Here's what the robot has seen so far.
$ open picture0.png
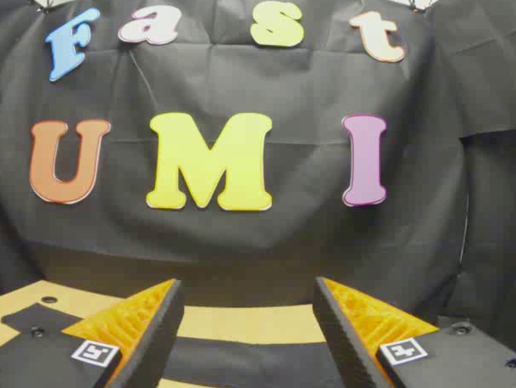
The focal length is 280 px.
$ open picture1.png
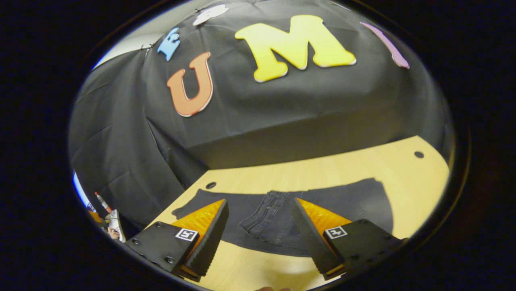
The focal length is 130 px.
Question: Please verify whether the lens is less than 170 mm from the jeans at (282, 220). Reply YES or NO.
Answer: NO

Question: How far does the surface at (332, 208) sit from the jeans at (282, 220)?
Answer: roughly 121 mm

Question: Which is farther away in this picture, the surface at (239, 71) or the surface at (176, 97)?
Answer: the surface at (176, 97)

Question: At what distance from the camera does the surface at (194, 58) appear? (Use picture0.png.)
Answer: roughly 707 mm

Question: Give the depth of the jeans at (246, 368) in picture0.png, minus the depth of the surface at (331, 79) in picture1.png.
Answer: 150 mm

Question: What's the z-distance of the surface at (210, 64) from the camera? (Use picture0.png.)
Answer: roughly 717 mm

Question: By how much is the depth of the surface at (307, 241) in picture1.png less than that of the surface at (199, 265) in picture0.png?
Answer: 661 mm

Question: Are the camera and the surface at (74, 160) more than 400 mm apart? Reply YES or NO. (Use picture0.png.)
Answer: YES

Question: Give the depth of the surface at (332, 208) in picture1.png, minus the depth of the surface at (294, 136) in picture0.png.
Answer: -520 mm

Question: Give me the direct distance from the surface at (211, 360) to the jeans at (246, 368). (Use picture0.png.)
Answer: roughly 80 mm

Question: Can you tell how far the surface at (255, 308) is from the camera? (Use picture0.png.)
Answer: roughly 775 mm

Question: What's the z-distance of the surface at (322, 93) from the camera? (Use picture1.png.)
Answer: roughly 325 mm

